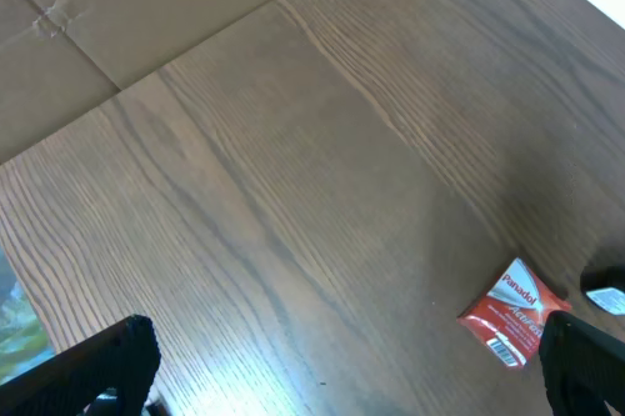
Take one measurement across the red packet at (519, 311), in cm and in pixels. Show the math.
Real size ≈ 8.3 cm
Edges: (488, 345), (544, 285)
Size in the image = sqrt((544 - 488)^2 + (345 - 285)^2) = 82 px
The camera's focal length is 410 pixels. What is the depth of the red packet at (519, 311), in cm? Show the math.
Depth = focal length * real size / size in the image = 410 * 8.3 / 82 = 41.5 cm
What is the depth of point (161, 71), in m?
0.541
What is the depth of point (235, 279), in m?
0.448
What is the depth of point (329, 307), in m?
0.436
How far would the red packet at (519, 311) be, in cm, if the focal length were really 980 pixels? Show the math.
Depth = focal length * real size / size in the image = 980 * 8.3 / 82 = 99.2 cm
